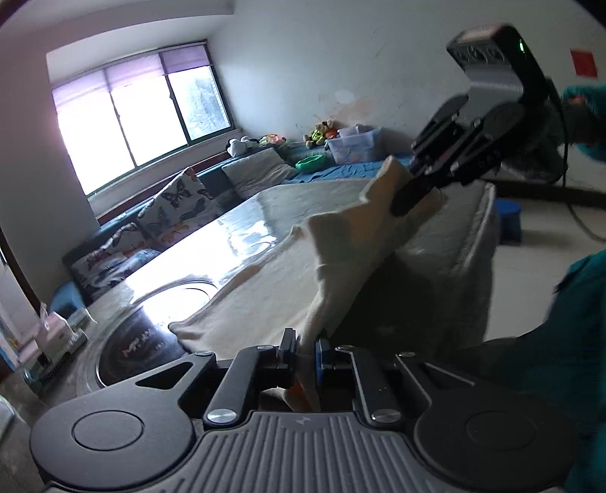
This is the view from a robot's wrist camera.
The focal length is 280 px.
farther target (the cream cloth at (x=264, y=288), point (x=160, y=48)) ... Point (x=160, y=48)
camera-to-point (x=429, y=310) distance ... 0.24m
depth at point (x=131, y=148) ... 2.34m
point (x=107, y=364) depth from viewpoint ... 0.32m
measured depth of point (x=286, y=60) ... 2.20m
farther from camera (point (x=397, y=55) vs point (x=130, y=124)) ... Point (x=130, y=124)
the cream cloth at (x=264, y=288) → point (x=130, y=124) length ... 3.01m
